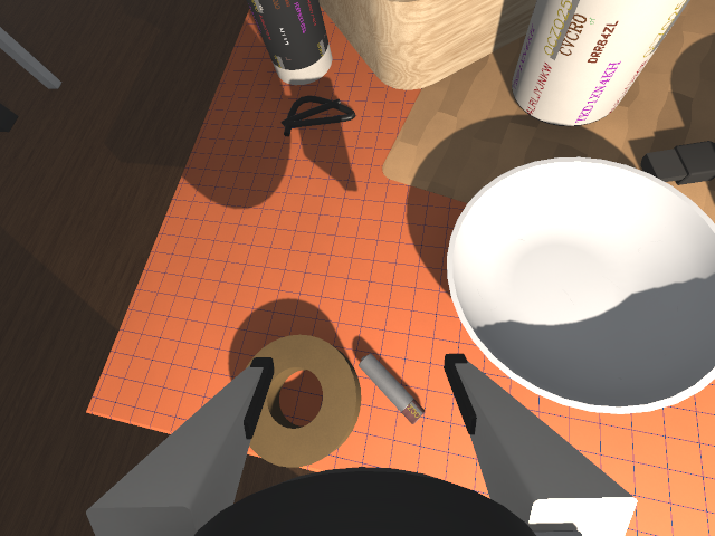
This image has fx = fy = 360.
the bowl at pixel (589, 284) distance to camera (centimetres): 20.8
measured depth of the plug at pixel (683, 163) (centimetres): 21.7
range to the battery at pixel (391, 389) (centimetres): 19.9
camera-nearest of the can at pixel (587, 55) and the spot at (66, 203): can at pixel (587, 55)
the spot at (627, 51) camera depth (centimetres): 19.3
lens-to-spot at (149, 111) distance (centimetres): 153.3
